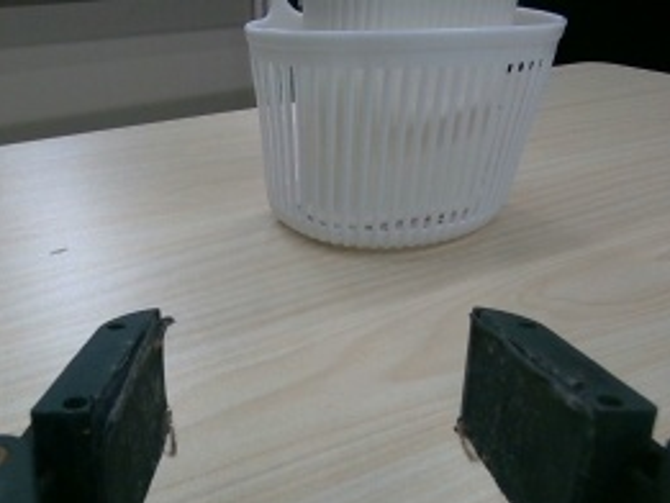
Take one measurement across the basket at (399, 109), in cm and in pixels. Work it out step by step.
Real span ≈ 12.3 cm
Edge pixels: (260, 122), (526, 130)
Span in the image = √((526 - 260)² + (130 - 122)²) = 266 px
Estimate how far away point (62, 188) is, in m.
0.354
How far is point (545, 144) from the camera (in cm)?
41.9
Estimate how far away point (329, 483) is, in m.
0.161
